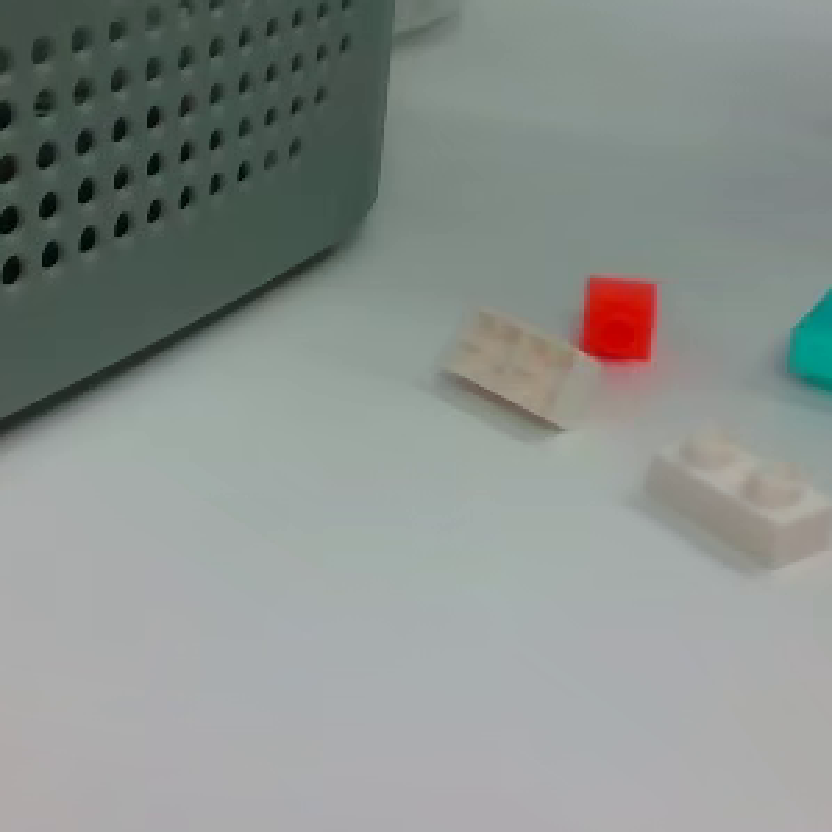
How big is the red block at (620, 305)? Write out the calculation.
True size ≈ 1.8 cm
Opposite edges: (616, 356), (623, 278)
Size in the image = √((623 - 616)² + (356 - 278)²) = 78 px
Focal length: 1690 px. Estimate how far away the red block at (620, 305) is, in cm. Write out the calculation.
Depth = focal length × true size / size in the image = 1690 × 1.8 / 78 = 39.0 cm
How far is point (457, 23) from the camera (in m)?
0.65
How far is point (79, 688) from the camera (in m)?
0.27
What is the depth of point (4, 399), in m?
0.33
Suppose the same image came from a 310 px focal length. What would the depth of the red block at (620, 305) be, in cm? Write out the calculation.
Depth = focal length × true size / size in the image = 310 × 1.8 / 78 = 7.2 cm
